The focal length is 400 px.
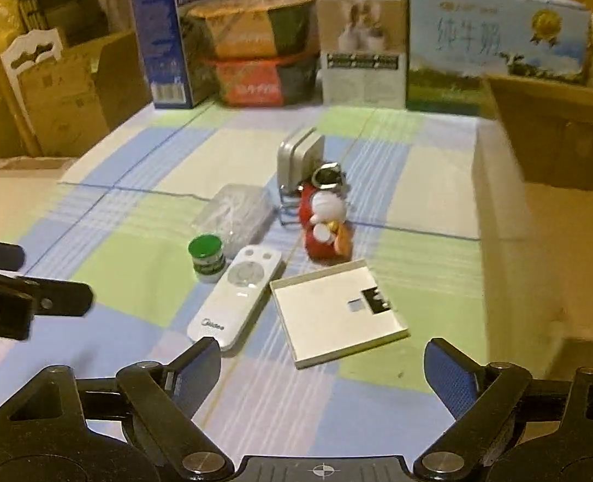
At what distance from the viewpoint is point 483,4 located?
45.6cm

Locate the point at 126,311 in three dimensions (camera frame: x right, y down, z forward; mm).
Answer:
(-154, 62, 345)

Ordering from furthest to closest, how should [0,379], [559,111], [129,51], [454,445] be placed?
[129,51]
[559,111]
[0,379]
[454,445]

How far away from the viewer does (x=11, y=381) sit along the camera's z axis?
28.8 cm

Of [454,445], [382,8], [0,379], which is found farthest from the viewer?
[382,8]

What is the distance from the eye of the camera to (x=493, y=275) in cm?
28.4

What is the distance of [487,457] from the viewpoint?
0.195 ft

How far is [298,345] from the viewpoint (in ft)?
0.99

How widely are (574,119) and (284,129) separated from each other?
1.287 ft

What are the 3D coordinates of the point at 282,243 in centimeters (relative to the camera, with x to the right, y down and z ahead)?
(-1.4, 0.2, 40.0)

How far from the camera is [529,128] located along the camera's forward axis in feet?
1.26

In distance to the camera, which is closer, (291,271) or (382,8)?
(291,271)

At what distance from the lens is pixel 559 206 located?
0.39m

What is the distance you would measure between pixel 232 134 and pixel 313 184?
0.733 ft

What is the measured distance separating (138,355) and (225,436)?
0.11 metres

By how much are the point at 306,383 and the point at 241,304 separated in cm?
8.5

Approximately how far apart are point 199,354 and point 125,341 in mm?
234

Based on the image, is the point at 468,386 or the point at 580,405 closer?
the point at 580,405

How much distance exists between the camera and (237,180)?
19.34 inches

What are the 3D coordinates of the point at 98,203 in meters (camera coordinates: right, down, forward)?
(-0.261, -0.049, 0.493)

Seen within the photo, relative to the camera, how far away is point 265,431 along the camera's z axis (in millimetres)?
250

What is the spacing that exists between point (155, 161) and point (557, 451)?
582mm

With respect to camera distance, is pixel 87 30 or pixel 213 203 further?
pixel 87 30
